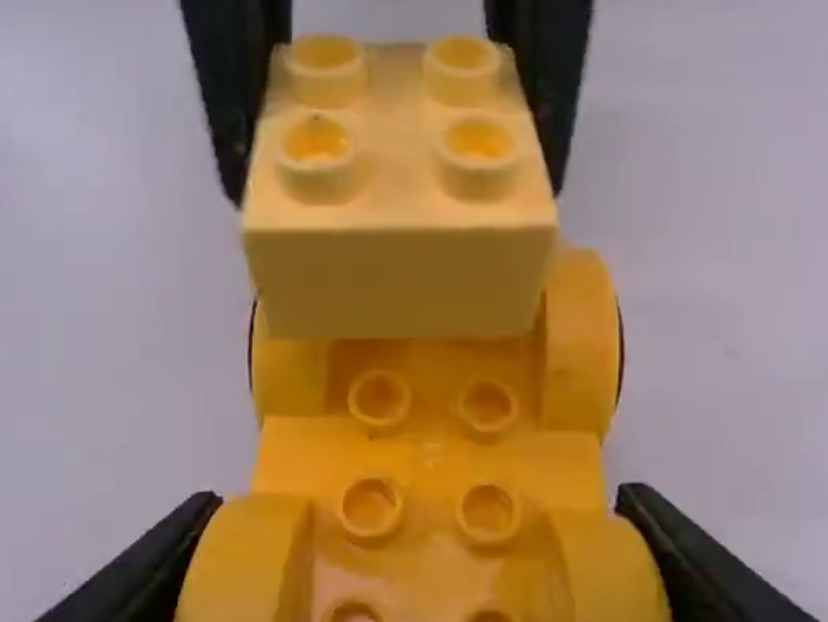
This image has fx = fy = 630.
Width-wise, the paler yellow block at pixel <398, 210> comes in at 3 centimetres.
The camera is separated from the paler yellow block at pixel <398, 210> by 6 centimetres.
